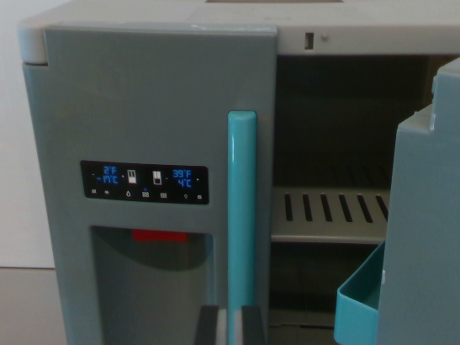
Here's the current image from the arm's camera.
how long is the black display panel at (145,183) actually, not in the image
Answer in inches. 3.2 in.
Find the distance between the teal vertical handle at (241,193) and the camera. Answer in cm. I'd say 31.4 cm.
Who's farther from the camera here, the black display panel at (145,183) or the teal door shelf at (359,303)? My answer is the black display panel.
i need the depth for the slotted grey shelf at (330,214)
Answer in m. 0.426 m from the camera.
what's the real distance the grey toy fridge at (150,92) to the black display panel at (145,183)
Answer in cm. ~6.1 cm
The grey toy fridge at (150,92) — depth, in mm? That's 306 mm.
